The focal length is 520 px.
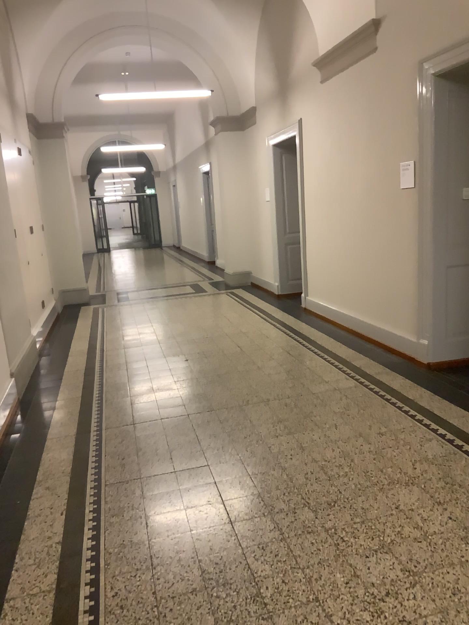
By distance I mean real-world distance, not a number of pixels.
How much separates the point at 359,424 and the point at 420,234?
5.72 ft

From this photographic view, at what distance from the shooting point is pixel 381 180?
4816 millimetres

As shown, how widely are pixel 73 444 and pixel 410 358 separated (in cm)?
296

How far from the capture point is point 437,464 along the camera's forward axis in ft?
9.57

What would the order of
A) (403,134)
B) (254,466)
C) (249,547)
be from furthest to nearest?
1. (403,134)
2. (254,466)
3. (249,547)

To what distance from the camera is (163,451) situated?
3.29 meters

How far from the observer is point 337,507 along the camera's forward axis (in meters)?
2.56

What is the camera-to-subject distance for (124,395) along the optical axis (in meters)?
4.30

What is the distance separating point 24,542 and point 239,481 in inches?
43.9

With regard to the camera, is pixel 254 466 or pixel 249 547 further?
pixel 254 466

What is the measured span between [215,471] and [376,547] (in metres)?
1.04

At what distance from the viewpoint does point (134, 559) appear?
90.7 inches

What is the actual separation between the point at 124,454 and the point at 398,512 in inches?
66.1

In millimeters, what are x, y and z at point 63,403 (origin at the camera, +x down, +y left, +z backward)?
(790, 1380, -4230)

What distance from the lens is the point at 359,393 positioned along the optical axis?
13.2ft

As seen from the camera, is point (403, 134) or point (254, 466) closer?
point (254, 466)

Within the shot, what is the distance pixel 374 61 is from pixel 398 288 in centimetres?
208

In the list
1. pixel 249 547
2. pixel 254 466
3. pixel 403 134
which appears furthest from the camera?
pixel 403 134

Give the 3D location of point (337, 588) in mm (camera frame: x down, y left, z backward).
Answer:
(1112, -407, -2047)

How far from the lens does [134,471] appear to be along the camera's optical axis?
10.1 ft

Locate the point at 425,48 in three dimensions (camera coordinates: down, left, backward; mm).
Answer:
(-2010, -1499, -4074)

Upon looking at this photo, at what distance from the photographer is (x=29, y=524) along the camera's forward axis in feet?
8.60
